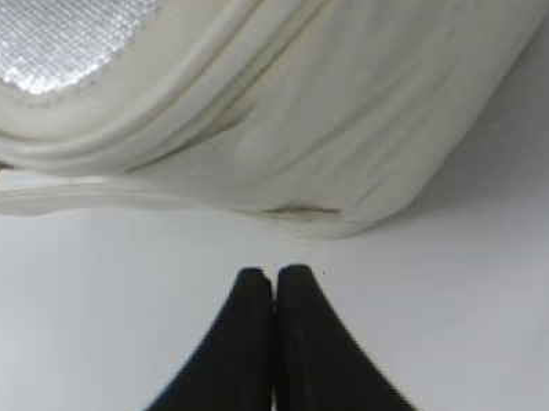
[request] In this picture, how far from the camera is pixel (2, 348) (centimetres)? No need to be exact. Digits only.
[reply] 25
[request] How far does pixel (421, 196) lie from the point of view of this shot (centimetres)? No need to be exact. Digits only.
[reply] 20
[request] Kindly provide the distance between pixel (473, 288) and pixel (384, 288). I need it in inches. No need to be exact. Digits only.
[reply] 1
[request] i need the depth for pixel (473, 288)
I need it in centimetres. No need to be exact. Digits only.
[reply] 19
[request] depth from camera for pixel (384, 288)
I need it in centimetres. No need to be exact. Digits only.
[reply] 20
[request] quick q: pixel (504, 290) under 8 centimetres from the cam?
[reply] No
